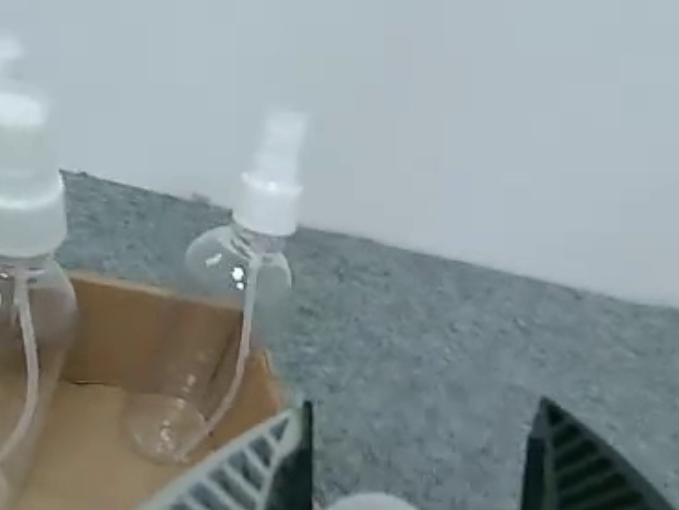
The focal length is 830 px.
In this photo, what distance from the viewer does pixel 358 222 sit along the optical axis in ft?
2.252

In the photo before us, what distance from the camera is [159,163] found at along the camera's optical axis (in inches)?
24.27

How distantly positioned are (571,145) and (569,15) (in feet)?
0.376

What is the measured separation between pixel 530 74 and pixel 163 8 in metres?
0.280

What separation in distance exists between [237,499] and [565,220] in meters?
0.679

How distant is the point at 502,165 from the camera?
69.6 cm

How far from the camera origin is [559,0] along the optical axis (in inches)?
24.47

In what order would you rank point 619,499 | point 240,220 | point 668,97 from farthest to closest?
point 668,97, point 240,220, point 619,499

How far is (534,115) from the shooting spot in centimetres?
67.5

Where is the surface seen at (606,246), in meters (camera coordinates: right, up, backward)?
(0.254, 0.008, -0.777)

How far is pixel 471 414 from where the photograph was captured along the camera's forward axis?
52.7 cm

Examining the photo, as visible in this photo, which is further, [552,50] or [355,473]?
[552,50]

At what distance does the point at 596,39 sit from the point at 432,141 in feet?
0.493

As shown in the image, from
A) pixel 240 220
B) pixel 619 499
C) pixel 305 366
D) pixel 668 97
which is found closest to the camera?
pixel 619 499

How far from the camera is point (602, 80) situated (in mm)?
673

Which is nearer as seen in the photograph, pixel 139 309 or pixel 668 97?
pixel 139 309

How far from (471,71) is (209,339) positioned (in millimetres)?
343

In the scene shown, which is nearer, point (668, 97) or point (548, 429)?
point (548, 429)

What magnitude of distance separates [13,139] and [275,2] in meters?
0.329

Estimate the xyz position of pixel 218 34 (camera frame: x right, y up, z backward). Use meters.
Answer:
(-0.080, 0.147, -0.575)

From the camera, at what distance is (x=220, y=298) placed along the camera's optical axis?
38.0cm

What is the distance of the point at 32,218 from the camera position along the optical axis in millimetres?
293

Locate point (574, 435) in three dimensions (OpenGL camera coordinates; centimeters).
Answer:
(3.3, -2.5, -11.3)
